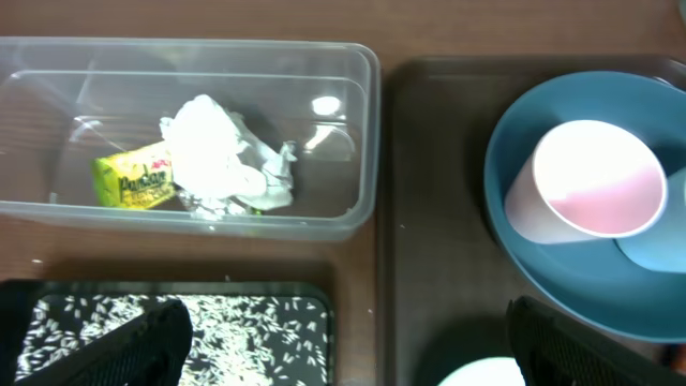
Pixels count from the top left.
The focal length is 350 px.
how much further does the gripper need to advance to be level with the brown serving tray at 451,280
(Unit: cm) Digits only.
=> 15.0
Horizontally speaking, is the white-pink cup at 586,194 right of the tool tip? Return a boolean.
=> True
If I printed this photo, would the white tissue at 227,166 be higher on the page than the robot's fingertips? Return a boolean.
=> True
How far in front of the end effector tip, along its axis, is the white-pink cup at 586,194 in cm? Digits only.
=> 16.4
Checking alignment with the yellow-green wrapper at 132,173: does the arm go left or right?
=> left
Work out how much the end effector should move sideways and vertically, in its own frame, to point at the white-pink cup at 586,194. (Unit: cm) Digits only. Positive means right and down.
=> (18.3, 4.4)
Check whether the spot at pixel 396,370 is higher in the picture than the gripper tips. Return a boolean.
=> False
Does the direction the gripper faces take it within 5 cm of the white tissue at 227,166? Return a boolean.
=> False
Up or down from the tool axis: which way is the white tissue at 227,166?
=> down
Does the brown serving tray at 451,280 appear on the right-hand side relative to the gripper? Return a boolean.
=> True
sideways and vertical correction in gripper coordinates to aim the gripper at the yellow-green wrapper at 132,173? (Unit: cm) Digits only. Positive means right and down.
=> (-18.9, 4.6)
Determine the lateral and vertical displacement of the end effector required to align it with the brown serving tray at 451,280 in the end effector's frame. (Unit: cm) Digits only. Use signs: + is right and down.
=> (8.6, 11.4)
